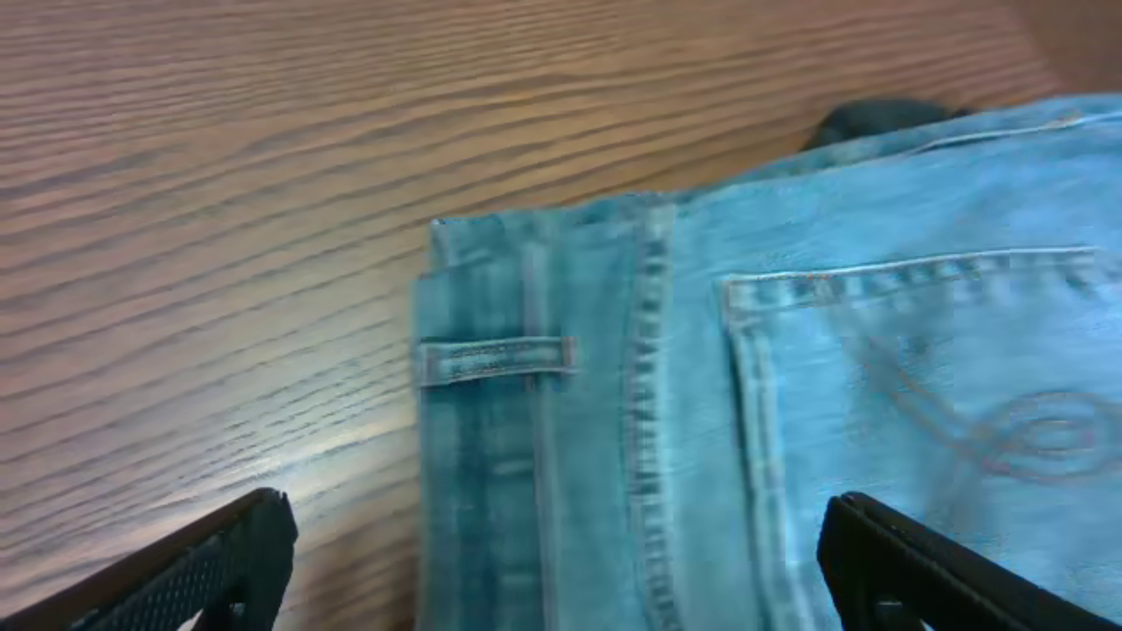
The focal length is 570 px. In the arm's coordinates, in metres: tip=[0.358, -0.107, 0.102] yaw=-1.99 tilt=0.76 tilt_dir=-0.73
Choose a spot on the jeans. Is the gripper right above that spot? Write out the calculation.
Jeans: at (772, 421)
Where the gripper would land: (480, 503)
Gap right in the picture ≈ 0.091 m
Gap up in the picture ≈ 0.025 m
Picture right, in the arm's axes = (cos(yaw), sin(yaw)) = (cos(-1.99), sin(-1.99)) = (-0.407, -0.913)
Picture up, in the arm's axes = (-sin(yaw), cos(yaw)) = (0.913, -0.407)
Move = gap right × picture right + gap up × picture up = 0.091 × (-0.407, -0.913) + 0.025 × (0.913, -0.407) = (-0.014, -0.093) m
Target = tip + move = (0.358, -0.107) + (-0.014, -0.093) = (0.344, -0.200) m
Length of the move = √((-0.014)² + (-0.093)²) = 0.094 m
Lined up (within 0.02 m)? 0.094 ≥ 0.02, so no
